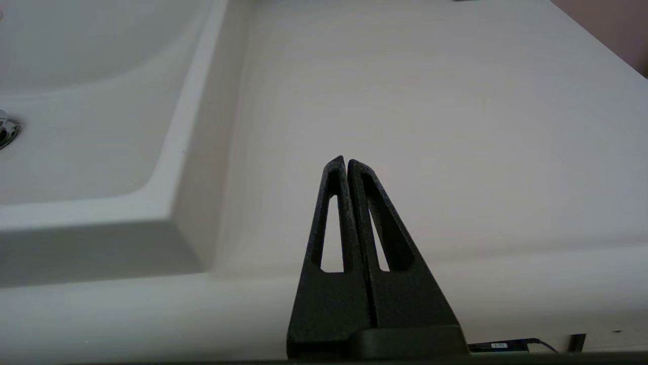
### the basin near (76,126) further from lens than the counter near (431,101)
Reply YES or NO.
YES

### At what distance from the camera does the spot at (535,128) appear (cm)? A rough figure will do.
The depth is 27 cm.

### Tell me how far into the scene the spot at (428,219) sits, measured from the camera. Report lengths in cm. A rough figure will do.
Depth: 22 cm.

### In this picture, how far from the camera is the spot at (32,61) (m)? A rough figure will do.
Maybe 0.41 m.

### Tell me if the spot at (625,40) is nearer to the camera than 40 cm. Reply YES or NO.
NO

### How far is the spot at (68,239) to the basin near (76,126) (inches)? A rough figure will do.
It comes to 10 in.

